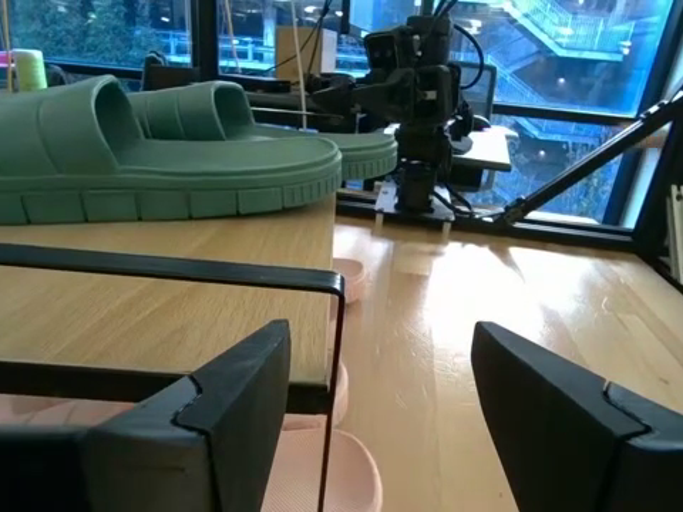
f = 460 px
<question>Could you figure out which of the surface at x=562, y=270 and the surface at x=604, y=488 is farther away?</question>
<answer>The surface at x=562, y=270</answer>
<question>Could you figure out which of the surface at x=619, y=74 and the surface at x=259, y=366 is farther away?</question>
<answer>The surface at x=619, y=74</answer>
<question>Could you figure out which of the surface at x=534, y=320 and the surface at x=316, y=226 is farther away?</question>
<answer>The surface at x=534, y=320</answer>
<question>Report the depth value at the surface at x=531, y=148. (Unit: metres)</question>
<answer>2.695 metres</answer>
